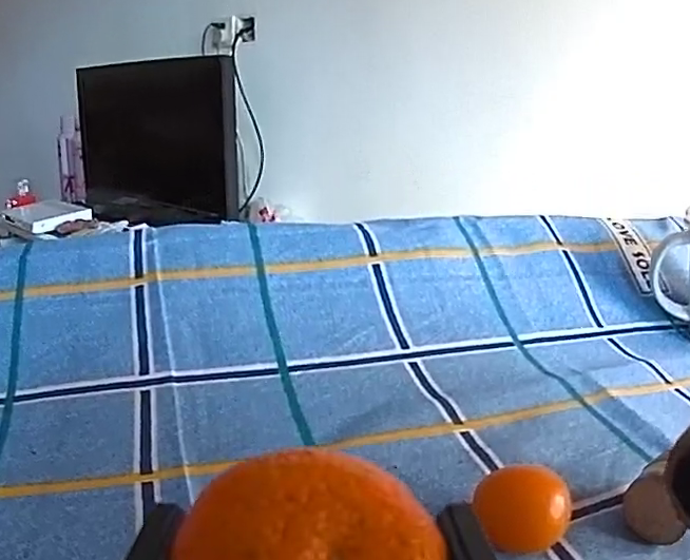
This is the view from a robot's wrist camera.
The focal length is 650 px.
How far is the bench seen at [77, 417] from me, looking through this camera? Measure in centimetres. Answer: Estimated at 31.1 centimetres.
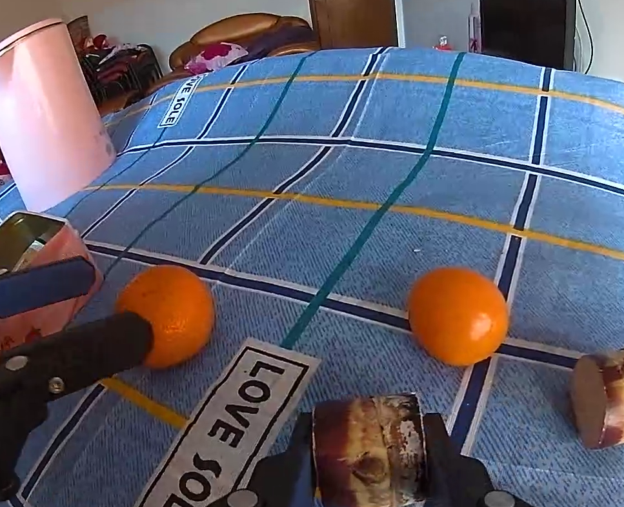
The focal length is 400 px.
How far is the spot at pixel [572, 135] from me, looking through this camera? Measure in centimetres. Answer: Estimated at 23.9 centimetres.
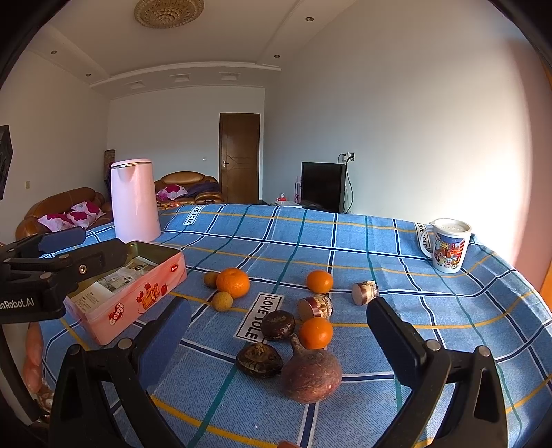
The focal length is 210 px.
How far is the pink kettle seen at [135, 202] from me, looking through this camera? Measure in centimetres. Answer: Estimated at 43.5 centimetres.
